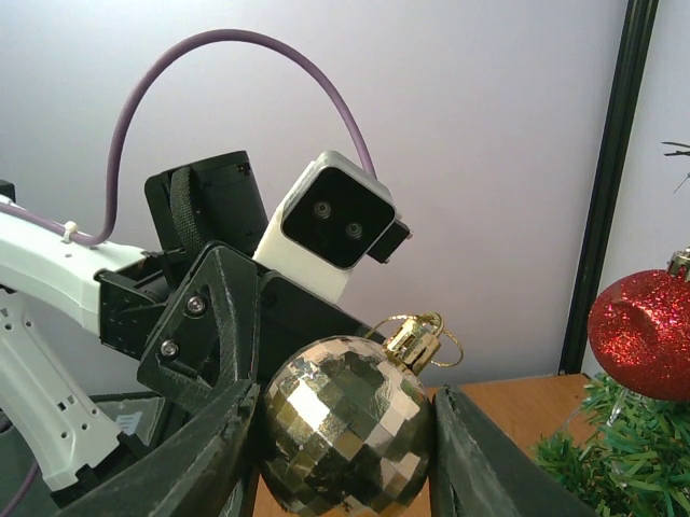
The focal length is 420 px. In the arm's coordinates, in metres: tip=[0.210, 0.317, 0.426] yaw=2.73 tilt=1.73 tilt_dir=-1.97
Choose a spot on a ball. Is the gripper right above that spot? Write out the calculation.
Ball: pixel (348, 415)
Going straight down, the gripper lands at: (351, 400)
Gap right in the picture ≈ -0.001 m
Gap up in the picture ≈ -0.018 m
Picture right, in the arm's axes = (cos(yaw), sin(yaw)) = (cos(2.73), sin(2.73)) = (-0.916, 0.400)
Picture up, in the arm's axes = (-sin(yaw), cos(yaw)) = (-0.400, -0.916)
Move = gap right × picture right + gap up × picture up = -0.001 × (-0.916, 0.400) + (-0.018) × (-0.400, -0.916) = (0.008, 0.016) m
Target = tip + move = (0.210, 0.317) + (0.008, 0.016) = (0.218, 0.333) m
Length of the move = √(0.008² + 0.016²) = 0.018 m
Lined up (within 0.02 m)? 0.018 < 0.02, so yes
